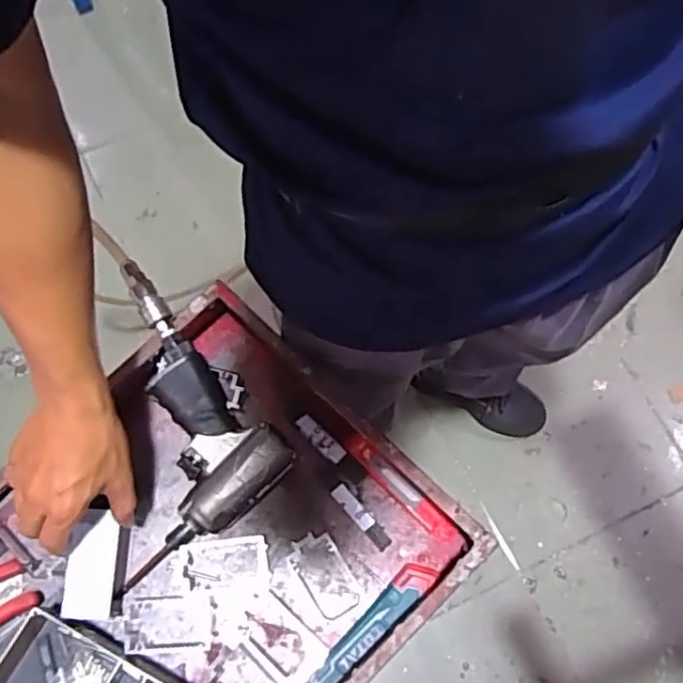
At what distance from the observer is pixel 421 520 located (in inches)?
24.23

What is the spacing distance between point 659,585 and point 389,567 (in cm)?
86.8

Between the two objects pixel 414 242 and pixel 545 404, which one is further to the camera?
pixel 545 404

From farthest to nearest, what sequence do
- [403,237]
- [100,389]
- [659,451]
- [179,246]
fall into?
[179,246] → [659,451] → [100,389] → [403,237]

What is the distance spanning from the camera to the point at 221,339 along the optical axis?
0.689 meters

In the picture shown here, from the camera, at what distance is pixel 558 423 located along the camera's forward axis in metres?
1.350

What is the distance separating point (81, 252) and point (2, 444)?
3.400 ft

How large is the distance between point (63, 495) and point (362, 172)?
320mm

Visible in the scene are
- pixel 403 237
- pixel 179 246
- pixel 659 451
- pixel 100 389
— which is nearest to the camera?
pixel 403 237

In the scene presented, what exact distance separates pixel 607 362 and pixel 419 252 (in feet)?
3.557

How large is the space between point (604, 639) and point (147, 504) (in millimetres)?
950

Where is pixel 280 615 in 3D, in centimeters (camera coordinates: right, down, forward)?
(-5.7, 25.3, 59.0)

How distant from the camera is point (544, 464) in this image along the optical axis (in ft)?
4.323

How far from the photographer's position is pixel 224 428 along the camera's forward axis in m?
0.600

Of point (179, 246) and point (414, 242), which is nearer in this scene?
point (414, 242)

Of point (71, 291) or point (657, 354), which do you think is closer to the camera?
point (71, 291)

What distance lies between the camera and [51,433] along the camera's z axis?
1.607 feet

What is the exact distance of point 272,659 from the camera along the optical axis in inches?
22.54

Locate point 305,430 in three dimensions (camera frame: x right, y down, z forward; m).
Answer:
(-0.035, 0.089, 0.646)

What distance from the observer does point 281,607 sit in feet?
1.942

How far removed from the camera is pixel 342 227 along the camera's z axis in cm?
43.1

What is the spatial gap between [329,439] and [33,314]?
0.978 feet

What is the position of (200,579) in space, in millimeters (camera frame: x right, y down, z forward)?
(-131, 221, 594)
